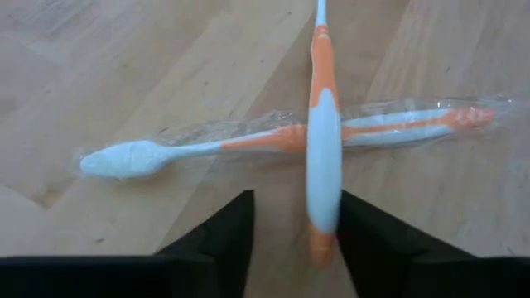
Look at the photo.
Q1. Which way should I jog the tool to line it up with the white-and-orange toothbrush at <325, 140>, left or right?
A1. right

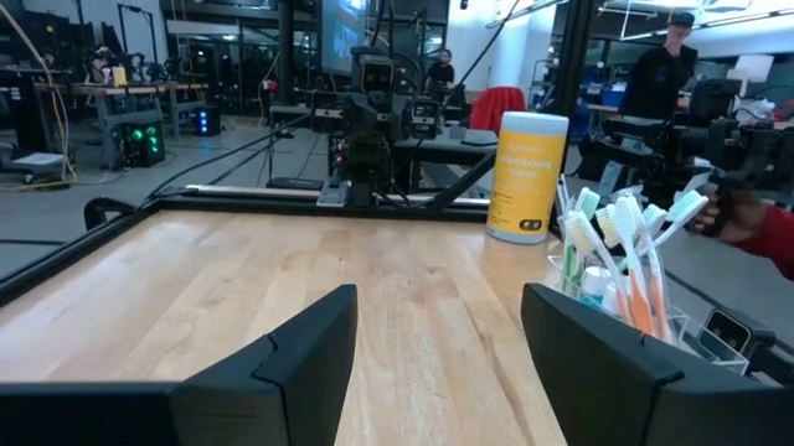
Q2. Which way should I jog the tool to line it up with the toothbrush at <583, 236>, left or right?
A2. right

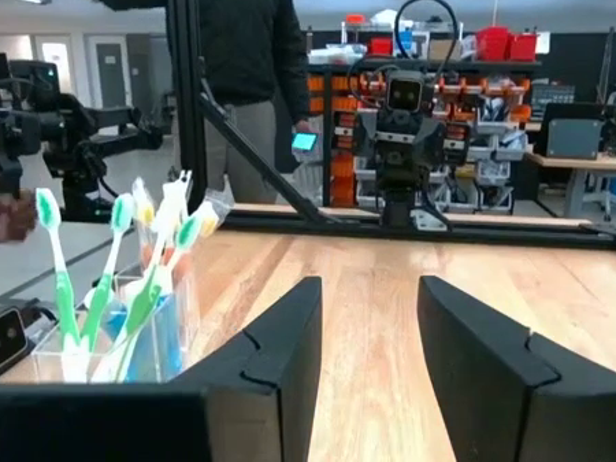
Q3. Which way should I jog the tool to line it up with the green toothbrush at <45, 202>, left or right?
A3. left

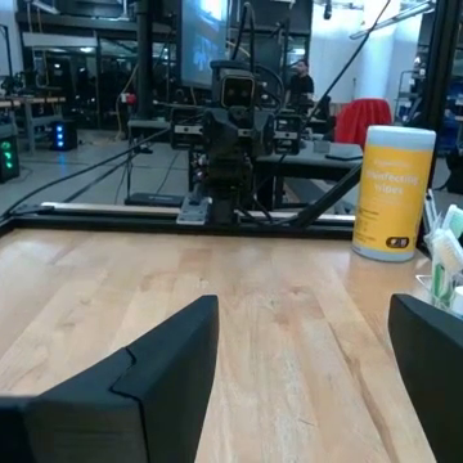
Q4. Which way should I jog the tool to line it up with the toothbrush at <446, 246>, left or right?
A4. right

